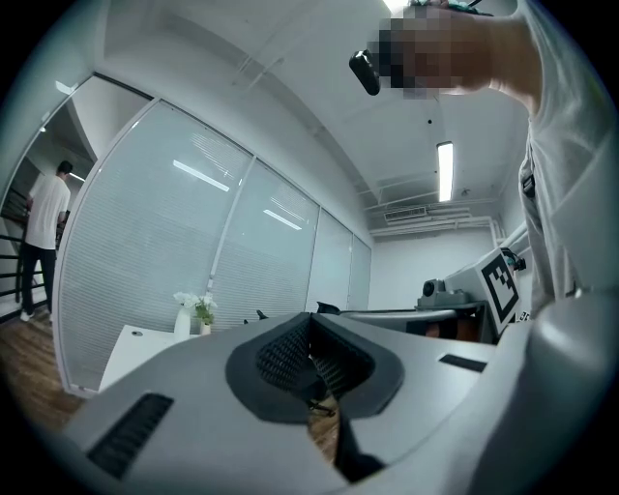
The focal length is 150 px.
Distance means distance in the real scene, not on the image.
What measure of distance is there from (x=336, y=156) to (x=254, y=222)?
7.122ft

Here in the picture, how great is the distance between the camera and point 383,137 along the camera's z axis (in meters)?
1.84

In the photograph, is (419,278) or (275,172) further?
(419,278)

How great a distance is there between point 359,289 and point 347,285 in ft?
1.83

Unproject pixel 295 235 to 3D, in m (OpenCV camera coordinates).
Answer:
(-0.163, -0.138, 1.708)

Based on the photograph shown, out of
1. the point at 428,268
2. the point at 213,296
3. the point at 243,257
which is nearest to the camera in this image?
the point at 213,296

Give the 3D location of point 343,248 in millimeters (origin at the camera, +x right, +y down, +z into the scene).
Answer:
(614, 35, 2541)

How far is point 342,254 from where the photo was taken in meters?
2.51

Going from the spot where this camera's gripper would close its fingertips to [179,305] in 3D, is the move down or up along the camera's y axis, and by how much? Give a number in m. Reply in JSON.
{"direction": "down", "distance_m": 0.282}

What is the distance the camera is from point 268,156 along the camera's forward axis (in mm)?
1460

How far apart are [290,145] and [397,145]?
173.6 cm

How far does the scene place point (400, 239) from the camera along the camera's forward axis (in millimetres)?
3499

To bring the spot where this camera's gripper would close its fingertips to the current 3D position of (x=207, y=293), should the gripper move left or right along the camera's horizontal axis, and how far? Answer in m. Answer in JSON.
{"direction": "left", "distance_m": 0.784}

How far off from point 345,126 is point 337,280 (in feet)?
8.01

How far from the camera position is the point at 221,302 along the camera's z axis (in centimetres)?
103.4

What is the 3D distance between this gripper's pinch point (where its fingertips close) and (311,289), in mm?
1801

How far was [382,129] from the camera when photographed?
1.72 meters

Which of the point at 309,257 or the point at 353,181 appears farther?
the point at 353,181

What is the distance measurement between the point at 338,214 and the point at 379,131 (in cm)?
152.2

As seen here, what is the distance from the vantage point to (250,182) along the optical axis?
1308mm

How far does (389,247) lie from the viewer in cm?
358.7

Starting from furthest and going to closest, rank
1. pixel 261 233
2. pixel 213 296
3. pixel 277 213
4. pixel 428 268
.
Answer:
pixel 428 268
pixel 277 213
pixel 261 233
pixel 213 296

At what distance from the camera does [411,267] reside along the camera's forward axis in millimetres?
3073

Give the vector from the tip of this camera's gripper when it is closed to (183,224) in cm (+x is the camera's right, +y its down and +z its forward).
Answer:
(-93.3, -21.7, 75.6)

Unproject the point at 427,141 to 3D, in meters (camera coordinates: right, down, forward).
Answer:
(1.906, -1.711, 1.655)

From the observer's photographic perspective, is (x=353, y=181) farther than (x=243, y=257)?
Yes

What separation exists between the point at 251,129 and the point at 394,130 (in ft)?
6.65
